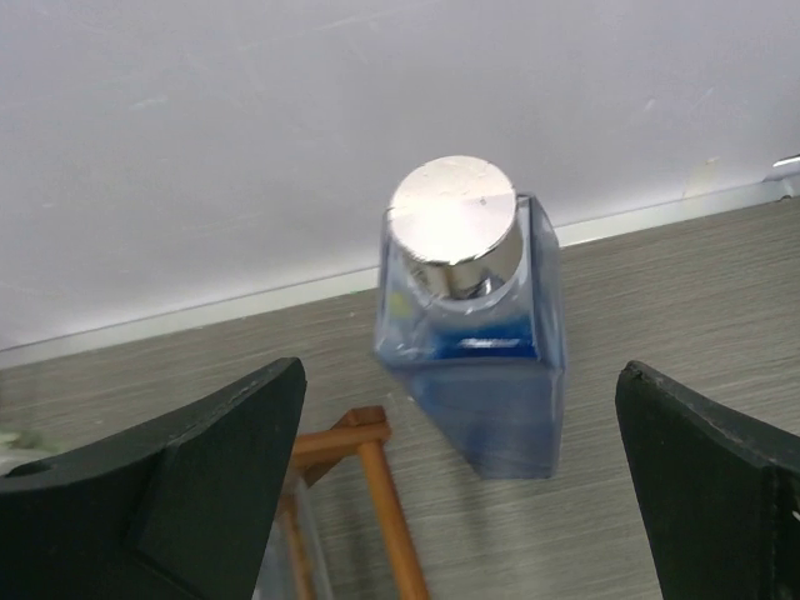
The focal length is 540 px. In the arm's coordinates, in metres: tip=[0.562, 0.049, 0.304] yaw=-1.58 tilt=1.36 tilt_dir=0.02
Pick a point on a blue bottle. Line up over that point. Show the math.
Blue bottle: pixel (494, 414)
Where the gripper would land: (516, 509)
Error right in the image: about 0.004 m
Error up in the image: about 0.009 m
Image right, in the arm's axes = (cos(yaw), sin(yaw)) = (cos(-1.58), sin(-1.58)) = (-0.009, -1.000)
Image up, in the arm's axes = (-sin(yaw), cos(yaw)) = (1.000, -0.009)
Move = error right * image right + error up * image up = 0.004 * (-0.009, -1.000) + 0.009 * (1.000, -0.009) = (0.009, -0.004) m
New position = tip + move = (0.562, 0.049) + (0.009, -0.004) = (0.571, 0.045) m
Length of the move = sqrt(0.009^2 + (-0.004)^2) = 0.010 m
Lined up already (within 0.02 m)? 0.010 < 0.02, so yes
